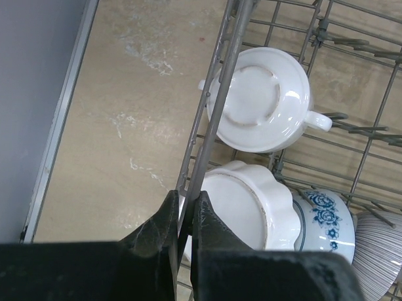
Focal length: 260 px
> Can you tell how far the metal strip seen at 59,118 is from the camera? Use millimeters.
About 363 millimeters
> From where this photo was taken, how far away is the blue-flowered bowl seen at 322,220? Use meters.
About 0.247 meters
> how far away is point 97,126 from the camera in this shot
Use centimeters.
About 35.8 centimeters
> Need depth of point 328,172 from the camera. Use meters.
About 0.366 meters
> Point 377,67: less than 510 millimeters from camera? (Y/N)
Y
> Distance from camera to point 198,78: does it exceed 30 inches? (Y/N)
N
